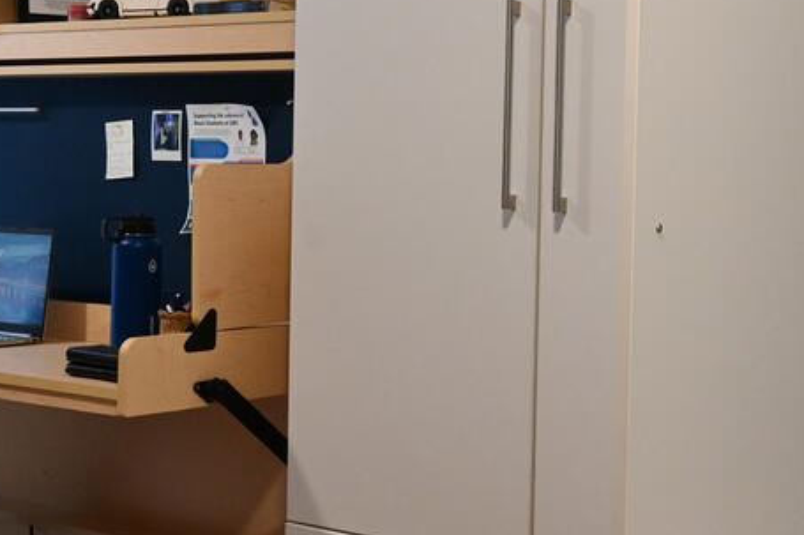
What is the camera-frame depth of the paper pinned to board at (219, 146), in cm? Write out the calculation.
Opposite edges: (190, 104), (188, 233)
True size across the line of sight ≈ 30.2 cm
Size in the image = √((190 - 188)² + (233 - 104)²) = 129 px
Focal length ≈ 1460 px
Depth = focal length · true size / size in the image = 1460 · 30.2 / 129 = 341.8 cm
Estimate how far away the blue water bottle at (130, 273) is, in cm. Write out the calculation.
Opposite edges: (133, 215), (136, 337)
True size across the line of sight ≈ 24.6 cm
Size in the image = √((136 - 133)² + (337 - 215)²) = 122 px
Depth = focal length · true size / size in the image = 1460 · 24.6 / 122 = 294.4 cm
